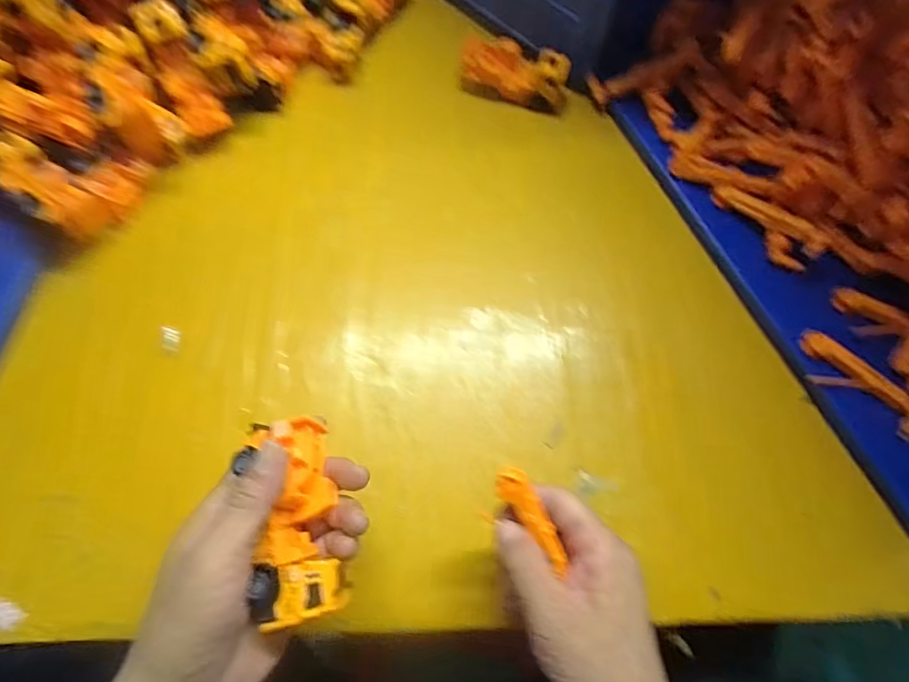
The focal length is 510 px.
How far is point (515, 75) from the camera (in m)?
0.491
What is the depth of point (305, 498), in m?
0.257
